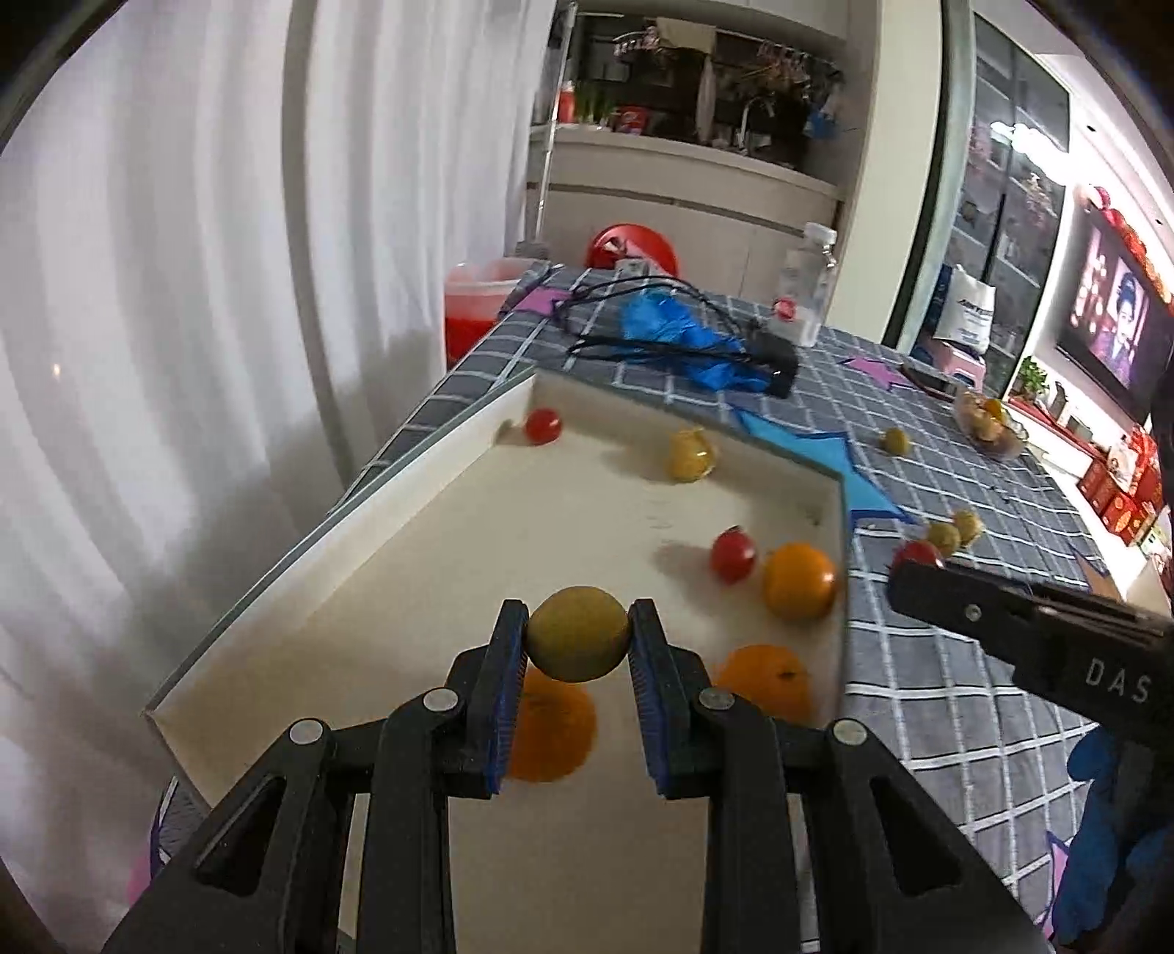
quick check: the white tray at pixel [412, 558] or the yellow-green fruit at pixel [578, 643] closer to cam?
The yellow-green fruit
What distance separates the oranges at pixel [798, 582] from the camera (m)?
About 0.179 meters
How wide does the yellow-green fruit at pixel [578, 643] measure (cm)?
About 2.6 centimeters
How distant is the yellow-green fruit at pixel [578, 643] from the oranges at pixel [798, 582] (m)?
About 0.122 meters
